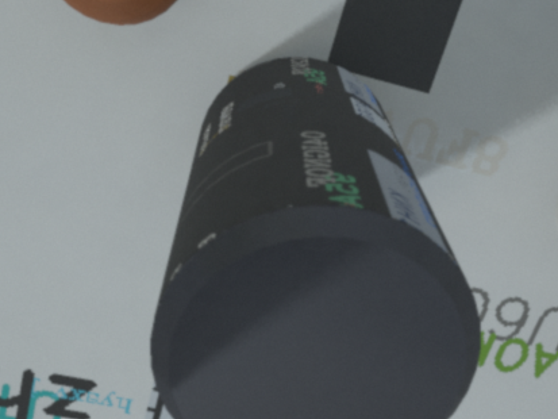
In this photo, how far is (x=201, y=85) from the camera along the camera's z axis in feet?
0.788

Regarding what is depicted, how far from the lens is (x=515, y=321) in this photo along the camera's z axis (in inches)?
11.17

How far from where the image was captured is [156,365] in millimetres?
142

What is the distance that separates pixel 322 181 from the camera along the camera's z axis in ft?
0.458

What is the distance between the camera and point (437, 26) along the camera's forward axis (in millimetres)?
233

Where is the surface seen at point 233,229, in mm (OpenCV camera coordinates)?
(-8, 4, 131)

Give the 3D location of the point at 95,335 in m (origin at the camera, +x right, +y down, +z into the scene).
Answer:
(-0.070, 0.048, 0.282)

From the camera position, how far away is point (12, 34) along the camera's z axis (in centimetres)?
23.2

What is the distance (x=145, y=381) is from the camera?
0.292 metres

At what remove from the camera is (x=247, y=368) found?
0.458 ft
